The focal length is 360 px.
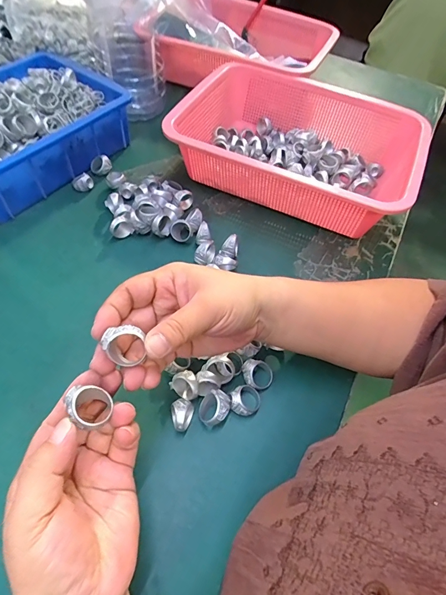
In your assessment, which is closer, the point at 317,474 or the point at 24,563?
the point at 24,563

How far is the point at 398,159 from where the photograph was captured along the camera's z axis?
48.9 centimetres

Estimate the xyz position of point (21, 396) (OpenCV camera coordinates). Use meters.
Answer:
(-0.177, 0.087, 0.314)

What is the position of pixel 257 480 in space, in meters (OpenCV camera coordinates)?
(0.028, 0.150, 0.292)

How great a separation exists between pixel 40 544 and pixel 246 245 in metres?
0.33

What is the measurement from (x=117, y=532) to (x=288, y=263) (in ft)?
1.02

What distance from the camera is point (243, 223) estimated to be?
1.480ft

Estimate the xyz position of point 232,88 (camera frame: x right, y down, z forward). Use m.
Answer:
(0.013, -0.304, 0.518)

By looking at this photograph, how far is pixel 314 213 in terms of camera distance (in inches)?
16.84

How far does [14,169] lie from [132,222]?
0.458 ft

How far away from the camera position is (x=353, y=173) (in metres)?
0.49

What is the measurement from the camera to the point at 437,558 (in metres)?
0.15

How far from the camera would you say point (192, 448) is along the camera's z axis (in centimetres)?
30.1

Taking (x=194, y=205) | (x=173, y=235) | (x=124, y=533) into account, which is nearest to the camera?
(x=124, y=533)

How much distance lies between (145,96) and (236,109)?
0.14 meters

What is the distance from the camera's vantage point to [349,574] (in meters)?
0.17

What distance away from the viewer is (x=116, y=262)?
40.8cm

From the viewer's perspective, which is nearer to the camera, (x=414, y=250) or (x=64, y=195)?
(x=64, y=195)

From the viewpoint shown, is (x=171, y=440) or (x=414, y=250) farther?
(x=414, y=250)

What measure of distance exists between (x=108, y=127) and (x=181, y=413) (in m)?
0.38

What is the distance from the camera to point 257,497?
28.6 cm

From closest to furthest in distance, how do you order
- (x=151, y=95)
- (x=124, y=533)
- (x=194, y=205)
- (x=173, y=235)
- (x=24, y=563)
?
(x=24, y=563), (x=124, y=533), (x=173, y=235), (x=194, y=205), (x=151, y=95)

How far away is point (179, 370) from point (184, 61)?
0.49m
